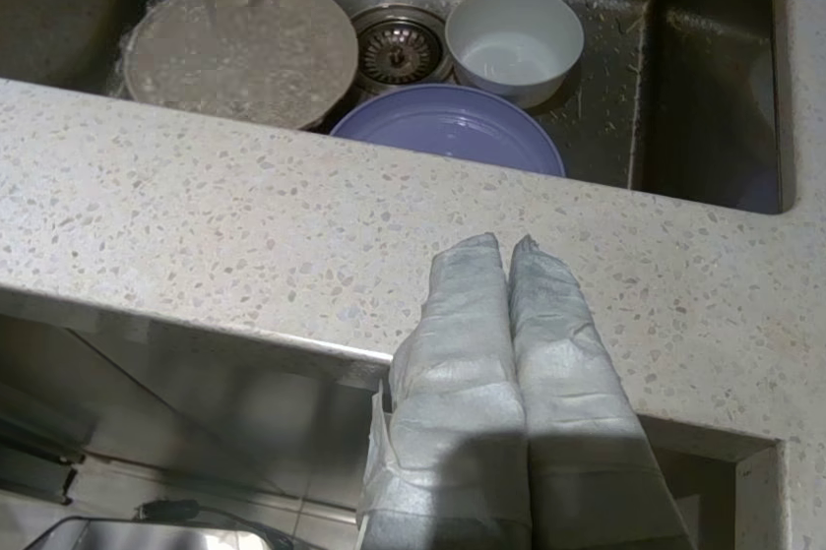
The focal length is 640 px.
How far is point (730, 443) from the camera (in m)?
0.232
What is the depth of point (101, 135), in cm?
27.4
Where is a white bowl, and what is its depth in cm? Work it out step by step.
Location: (513, 29)
Edge pixels: (450, 14), (572, 65)
Apparent span = √((572 - 450)² + (65 - 14)²) = 132 px
Actual span ≈ 12.1 cm
Depth = focal length × actual span / apparent span = 640 × 12.1 / 132 = 58.7 cm
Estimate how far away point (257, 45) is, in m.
0.561
